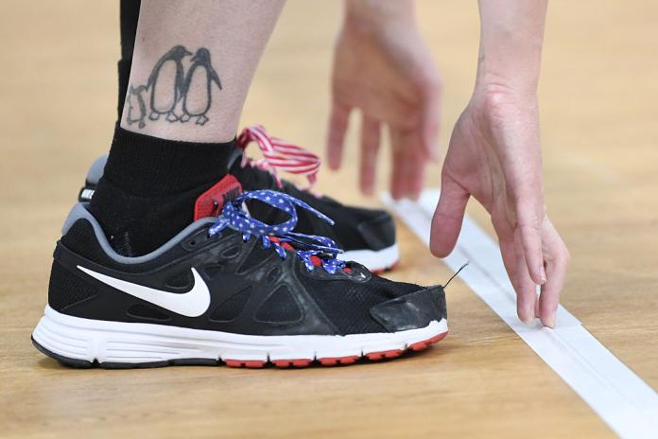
Along the camera's viewing axis, the mesh shoe upper located at (228, 279) is 1166 mm out.
The distance between the lens and the black ankle sock located at (153, 188) is 1159 mm.
The camera is separated from the shoelace located at (281, 230) by 1195 mm.
